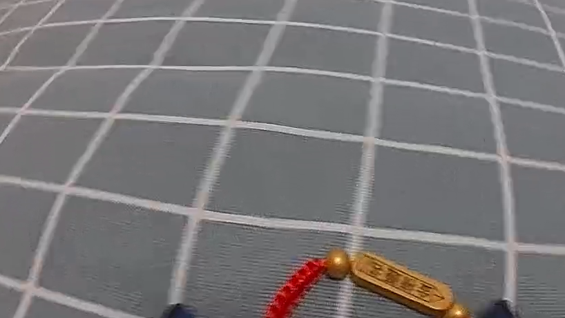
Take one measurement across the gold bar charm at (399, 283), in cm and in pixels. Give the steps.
Real size ≈ 3.0 cm
Edges: (351, 263), (451, 306)
Size in pixels = √((451 - 351)² + (306 - 263)²) = 109 px
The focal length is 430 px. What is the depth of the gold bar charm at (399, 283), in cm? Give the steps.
Depth = focal length · real size / size in pixels = 430 · 3.0 / 109 = 11.8 cm
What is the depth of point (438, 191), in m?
0.137
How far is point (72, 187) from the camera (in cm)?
12.5
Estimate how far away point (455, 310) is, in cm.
10.9
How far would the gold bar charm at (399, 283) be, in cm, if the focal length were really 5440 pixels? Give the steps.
Depth = focal length · real size / size in pixels = 5440 · 3.0 / 109 = 149.7 cm
